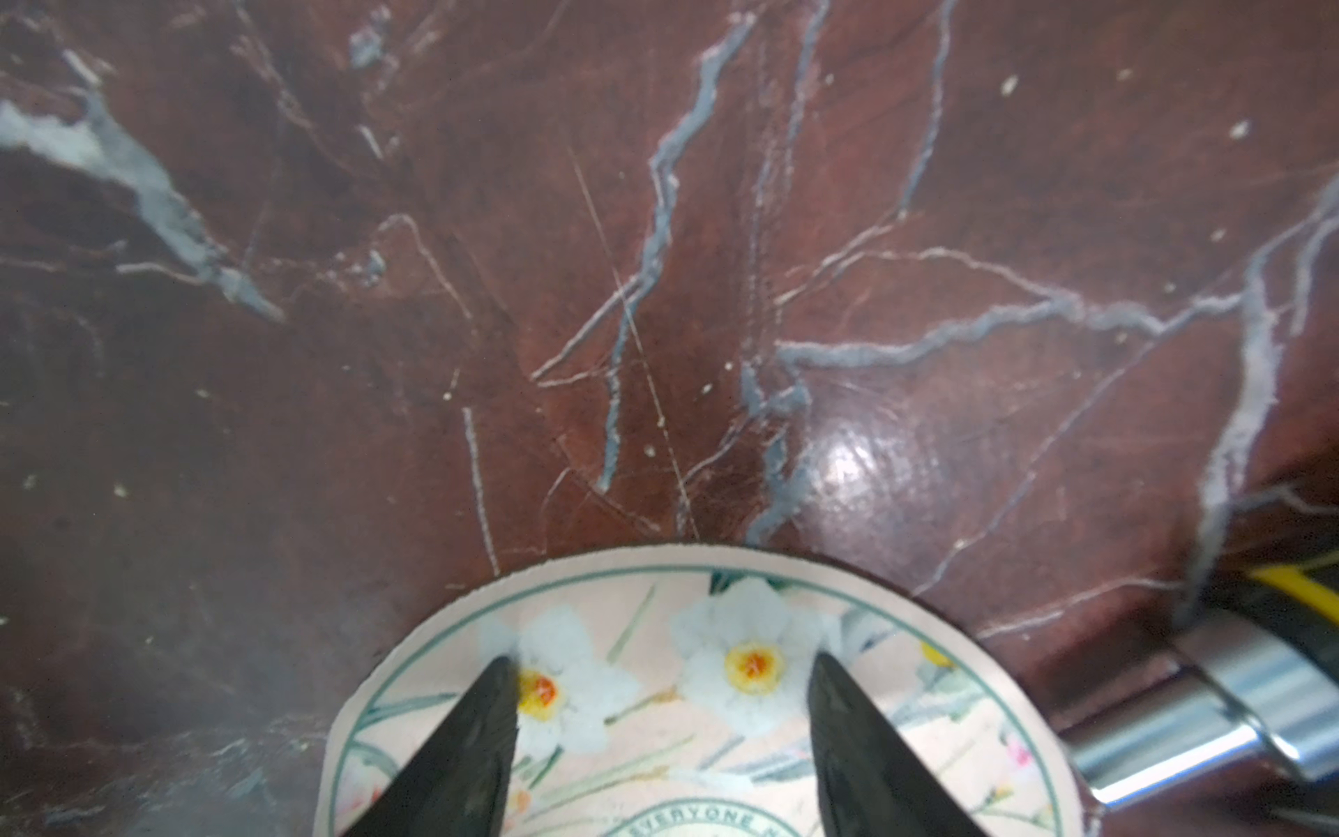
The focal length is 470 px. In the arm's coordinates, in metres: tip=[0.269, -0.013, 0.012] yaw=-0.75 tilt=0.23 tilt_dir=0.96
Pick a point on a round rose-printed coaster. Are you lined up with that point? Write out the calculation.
Round rose-printed coaster: pixel (662, 643)
Spot straight below the gripper: (660, 674)
Error right in the picture ≈ 0.000 m
Error up in the picture ≈ 0.007 m
Picture right, in the arm's axes = (cos(yaw), sin(yaw)) = (cos(-0.75), sin(-0.75)) = (0.732, -0.682)
Picture up, in the arm's axes = (-sin(yaw), cos(yaw)) = (0.682, 0.732)
Move = error right · picture right + error up · picture up = 0.000 · (0.732, -0.682) + 0.007 · (0.682, 0.732) = (0.005, 0.005) m
New position = tip + move = (0.269, -0.013) + (0.005, 0.005) = (0.274, -0.008) m
Distance to move = √(0.005² + 0.005²) = 0.007 m
Lined up (within 0.02 m)? 0.007 < 0.02, so yes
